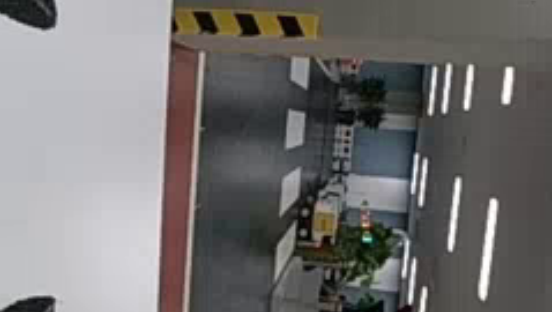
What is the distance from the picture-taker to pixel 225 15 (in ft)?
7.104

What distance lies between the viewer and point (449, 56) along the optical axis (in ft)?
8.087

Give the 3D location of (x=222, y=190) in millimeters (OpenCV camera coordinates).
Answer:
(-421, 273, 3929)

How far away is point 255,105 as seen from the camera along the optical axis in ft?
15.683

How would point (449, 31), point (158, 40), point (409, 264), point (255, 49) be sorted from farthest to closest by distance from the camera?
point (409, 264), point (255, 49), point (449, 31), point (158, 40)

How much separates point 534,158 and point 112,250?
17.075 ft

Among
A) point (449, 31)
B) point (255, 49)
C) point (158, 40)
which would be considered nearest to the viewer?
point (158, 40)

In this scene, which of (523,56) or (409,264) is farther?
(409,264)

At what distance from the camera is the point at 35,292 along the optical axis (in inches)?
16.00

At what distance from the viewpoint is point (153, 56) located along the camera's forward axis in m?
0.569

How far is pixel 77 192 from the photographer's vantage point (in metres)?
0.448

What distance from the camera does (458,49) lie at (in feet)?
7.399

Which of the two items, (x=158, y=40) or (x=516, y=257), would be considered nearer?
(x=158, y=40)

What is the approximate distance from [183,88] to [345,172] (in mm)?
10311

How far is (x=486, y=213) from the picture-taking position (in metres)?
6.563

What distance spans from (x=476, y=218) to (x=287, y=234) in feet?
9.113

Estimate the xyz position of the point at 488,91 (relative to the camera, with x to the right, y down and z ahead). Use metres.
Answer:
(3.015, -0.920, 7.210)

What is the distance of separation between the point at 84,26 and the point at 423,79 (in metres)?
12.675

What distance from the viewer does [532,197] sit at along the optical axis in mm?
4889

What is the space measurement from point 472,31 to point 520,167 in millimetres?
3881

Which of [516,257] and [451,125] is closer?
[516,257]

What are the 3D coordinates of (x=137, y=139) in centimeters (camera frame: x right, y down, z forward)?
(-15.3, -1.8, 54.8)

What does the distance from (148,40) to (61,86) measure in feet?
0.517
